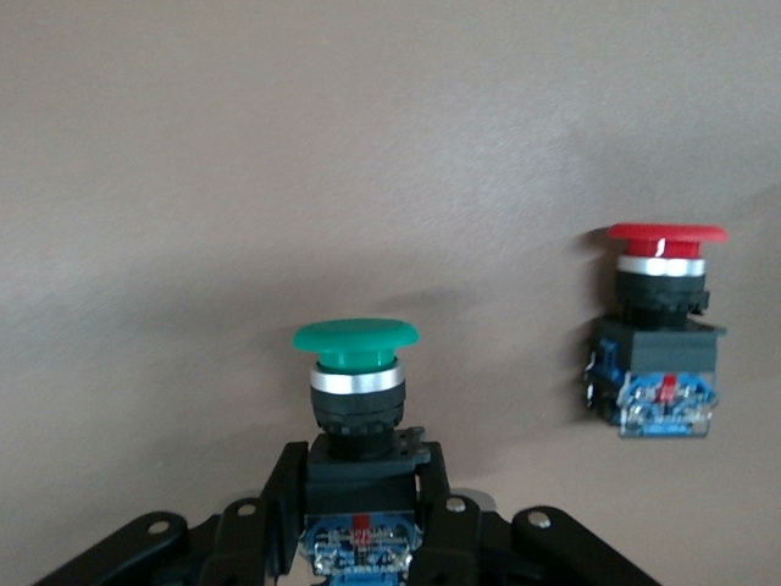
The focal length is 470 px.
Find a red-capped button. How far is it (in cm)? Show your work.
Pixel: (668, 241)
Edges: (667, 256), (668, 224)
Apparent size = sqrt((668 - 667)^2 + (256 - 224)^2) = 32 px
Actual size ≈ 1.1 cm
Depth = focal length * actual size / apparent size = 470 * 1.1 / 32 = 16.2 cm
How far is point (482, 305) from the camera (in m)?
0.190
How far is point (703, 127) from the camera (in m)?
0.187
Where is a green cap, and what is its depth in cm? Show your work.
Pixel: (354, 347)
Edges: (295, 346), (398, 346)
Apparent size = 398 - 295 = 103 px
Actual size ≈ 2.9 cm
Depth = focal length * actual size / apparent size = 470 * 2.9 / 103 = 13.2 cm
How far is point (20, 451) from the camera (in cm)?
18.8
